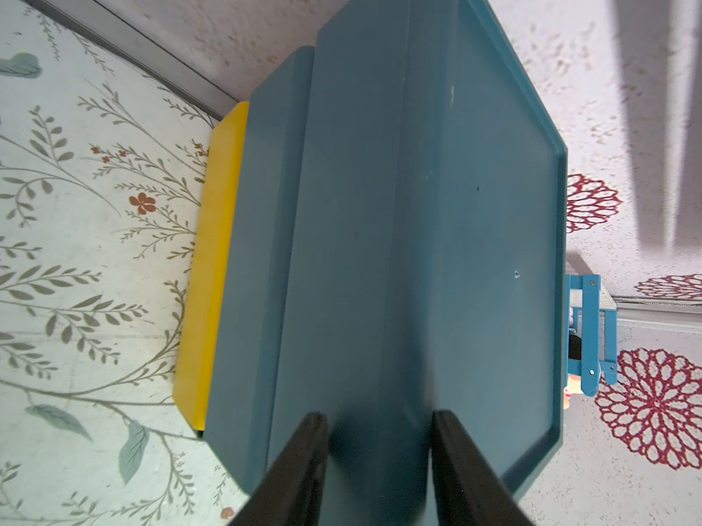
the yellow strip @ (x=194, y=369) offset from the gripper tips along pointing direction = 0.07 metres
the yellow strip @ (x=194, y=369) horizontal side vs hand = left
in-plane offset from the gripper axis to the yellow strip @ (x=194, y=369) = 0.12 metres left, 0.05 metres down
